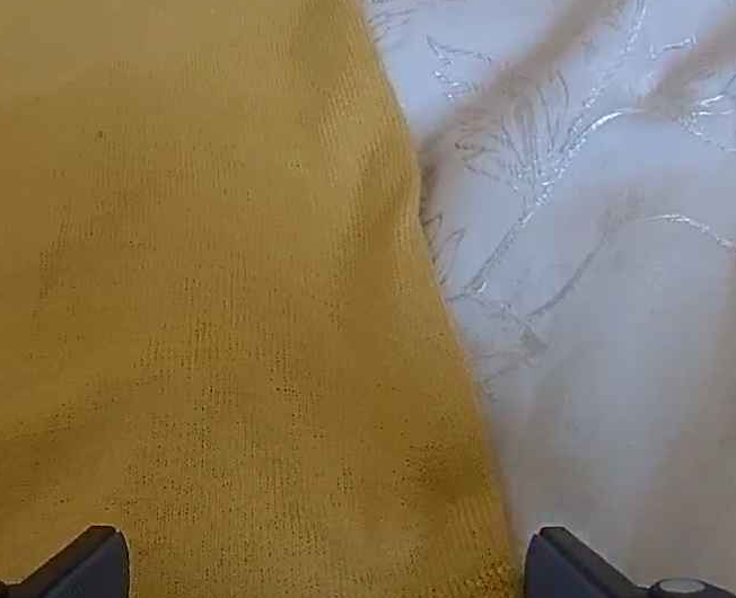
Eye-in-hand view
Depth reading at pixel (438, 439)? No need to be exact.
170 mm.
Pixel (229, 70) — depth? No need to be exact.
246 mm.
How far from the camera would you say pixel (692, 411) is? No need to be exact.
163 mm.
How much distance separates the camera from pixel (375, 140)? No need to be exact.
223 mm.
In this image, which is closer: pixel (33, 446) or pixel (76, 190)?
Pixel (33, 446).
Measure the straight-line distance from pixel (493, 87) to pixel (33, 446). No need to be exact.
155 mm.
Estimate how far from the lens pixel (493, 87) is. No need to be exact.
228 mm.
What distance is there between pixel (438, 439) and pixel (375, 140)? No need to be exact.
89 mm.
